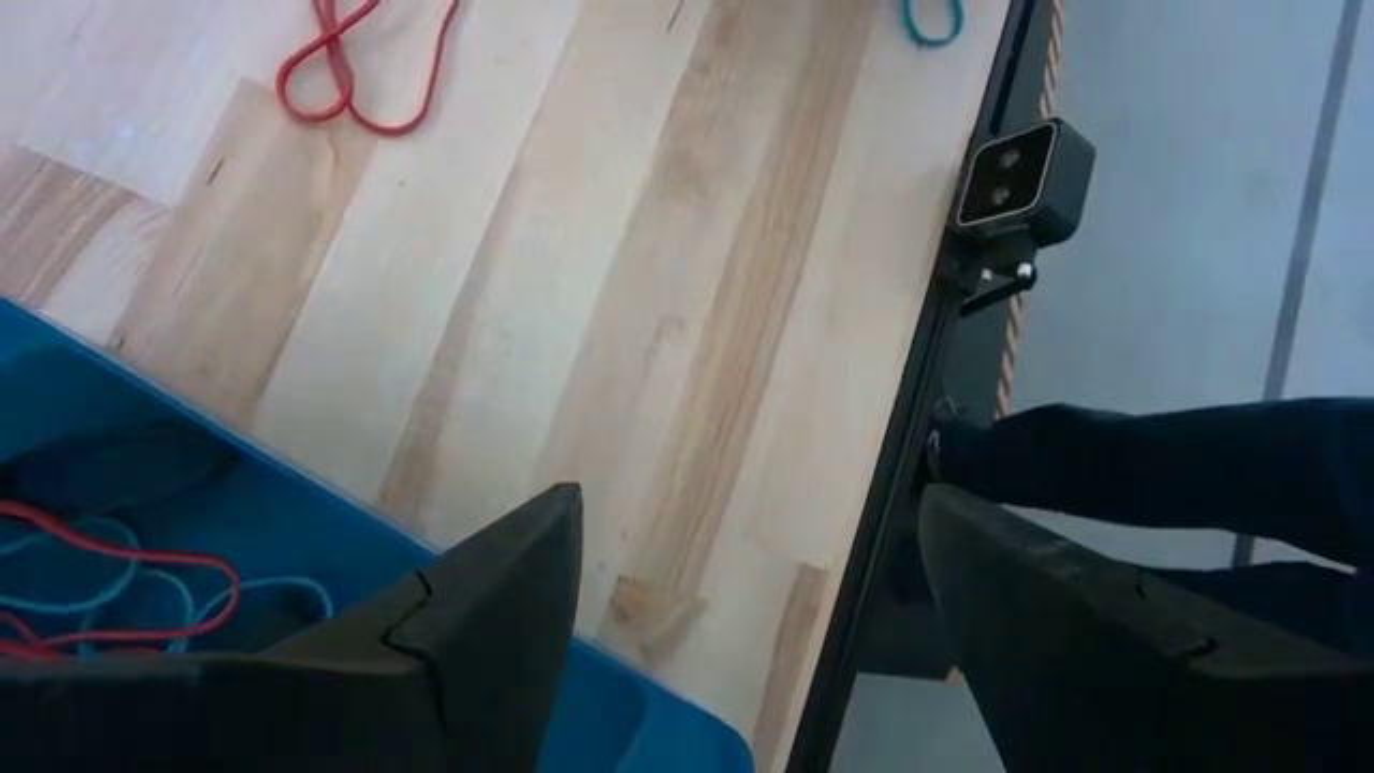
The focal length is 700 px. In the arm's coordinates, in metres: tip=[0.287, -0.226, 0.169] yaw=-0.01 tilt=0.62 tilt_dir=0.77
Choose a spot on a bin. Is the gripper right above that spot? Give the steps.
Bin: at (89, 430)
Where the gripper would land: (525, 473)
Gap right in the picture ~ -0.127 m
Gap up in the picture ~ 0.015 m
Picture right, in the arm's axes = (cos(yaw), sin(yaw)) = (cos(-0.01), sin(-0.01)) = (1.000, -0.010)
Picture up, in the arm's axes = (-sin(yaw), cos(yaw)) = (0.010, 1.000)
Move = gap right * picture right + gap up * picture up = -0.127 * (1.000, -0.010) + 0.015 * (0.010, 1.000) = (-0.127, 0.016) m
New position = tip + move = (0.287, -0.226) + (-0.127, 0.016) = (0.160, -0.210) m
Distance to move = sqrt((-0.127)**2 + 0.016**2) = 0.128 m
Lined up (within 0.02 m)? 0.128 >= 0.02, so no
